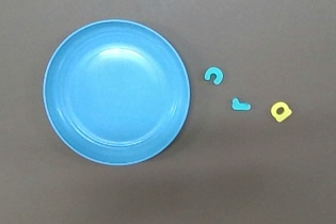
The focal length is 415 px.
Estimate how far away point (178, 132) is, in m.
0.56
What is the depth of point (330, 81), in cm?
57.0
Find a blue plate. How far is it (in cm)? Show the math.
Position in the image: (116, 92)
Endpoints: (43, 92), (190, 92)
Apparent size = 190 - 43 = 147 px
True size ≈ 20.1 cm
Distance = focal length · true size / apparent size = 415 · 20.1 / 147 = 56.7 cm
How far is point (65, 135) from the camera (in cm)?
57.6
